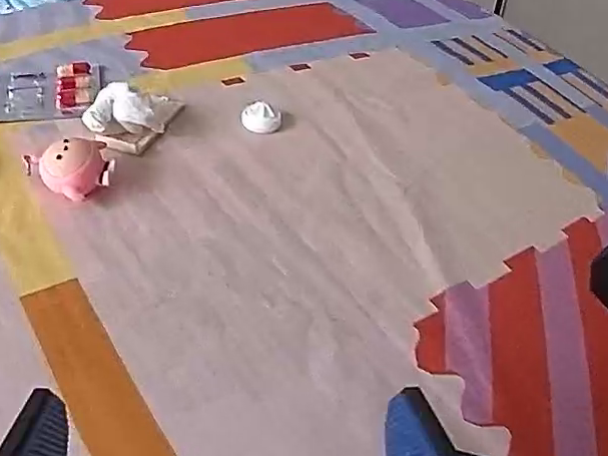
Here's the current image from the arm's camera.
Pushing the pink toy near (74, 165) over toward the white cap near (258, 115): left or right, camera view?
Right

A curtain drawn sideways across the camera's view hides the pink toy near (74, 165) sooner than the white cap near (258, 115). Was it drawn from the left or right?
Left

